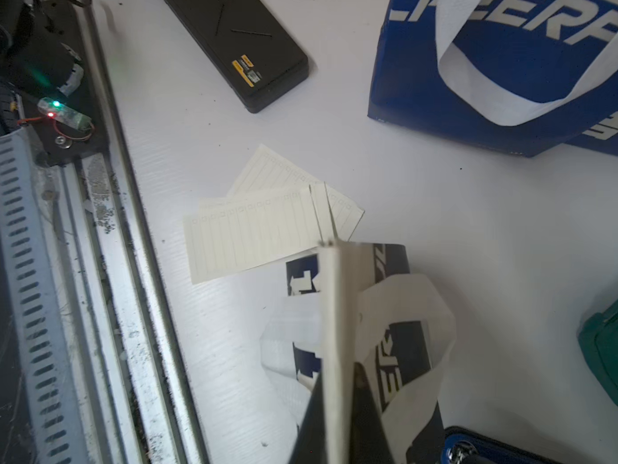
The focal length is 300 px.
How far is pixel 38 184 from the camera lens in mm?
339

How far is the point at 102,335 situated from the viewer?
313 mm

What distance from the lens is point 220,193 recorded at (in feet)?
1.106

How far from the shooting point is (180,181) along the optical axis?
0.341m

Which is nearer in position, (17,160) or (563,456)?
(563,456)

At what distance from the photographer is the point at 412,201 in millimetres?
328

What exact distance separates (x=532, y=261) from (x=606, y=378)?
12.1 cm

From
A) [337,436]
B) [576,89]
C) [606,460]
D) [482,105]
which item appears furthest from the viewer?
[606,460]

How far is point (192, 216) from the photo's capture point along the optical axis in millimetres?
334

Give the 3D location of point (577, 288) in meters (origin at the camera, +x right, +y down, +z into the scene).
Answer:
(0.290, 0.057, 0.302)

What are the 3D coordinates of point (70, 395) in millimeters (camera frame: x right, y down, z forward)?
(-216, 138, 301)

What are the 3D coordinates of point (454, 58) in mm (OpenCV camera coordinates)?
(110, -123, 212)

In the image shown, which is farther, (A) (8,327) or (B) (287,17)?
(B) (287,17)

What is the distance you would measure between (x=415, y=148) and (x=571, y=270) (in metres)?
0.211

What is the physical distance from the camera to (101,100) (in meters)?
0.360

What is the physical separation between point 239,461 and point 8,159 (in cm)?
37.5

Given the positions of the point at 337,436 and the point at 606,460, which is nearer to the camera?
the point at 337,436

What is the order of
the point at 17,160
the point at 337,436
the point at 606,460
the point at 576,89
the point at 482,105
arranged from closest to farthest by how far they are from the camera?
the point at 337,436 < the point at 576,89 < the point at 482,105 < the point at 606,460 < the point at 17,160

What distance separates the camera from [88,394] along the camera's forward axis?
301 mm

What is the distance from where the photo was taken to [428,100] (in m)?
0.274

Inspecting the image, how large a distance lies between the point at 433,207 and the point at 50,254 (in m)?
0.403

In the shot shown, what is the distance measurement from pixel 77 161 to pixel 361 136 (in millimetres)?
316

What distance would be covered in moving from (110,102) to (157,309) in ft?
0.765
